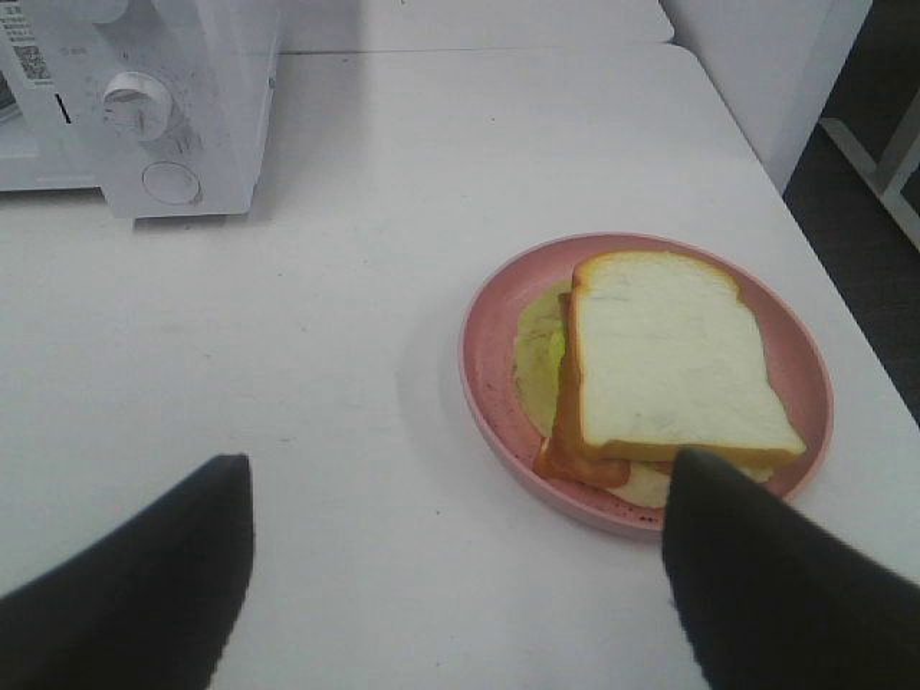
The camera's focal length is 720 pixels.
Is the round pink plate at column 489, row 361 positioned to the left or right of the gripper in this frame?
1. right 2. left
1
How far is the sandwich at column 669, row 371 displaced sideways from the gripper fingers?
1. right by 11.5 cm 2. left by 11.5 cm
1
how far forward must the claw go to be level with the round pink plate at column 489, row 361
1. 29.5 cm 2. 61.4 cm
1
